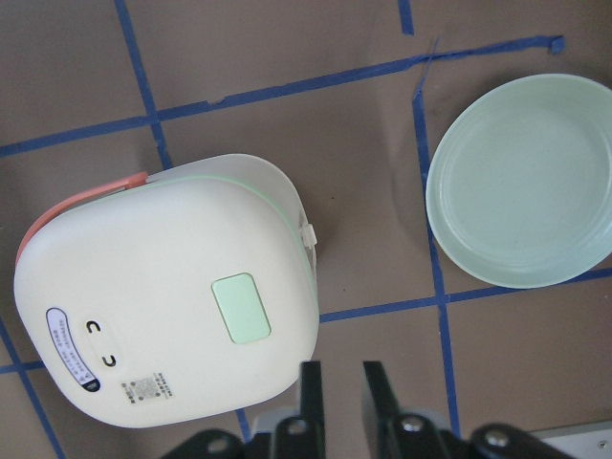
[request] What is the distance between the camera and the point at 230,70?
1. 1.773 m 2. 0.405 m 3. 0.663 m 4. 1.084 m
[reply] 2
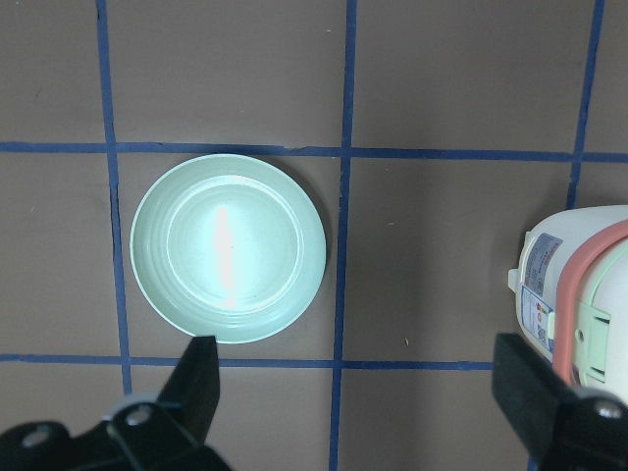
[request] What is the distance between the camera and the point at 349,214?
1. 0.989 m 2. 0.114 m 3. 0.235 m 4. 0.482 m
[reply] 4
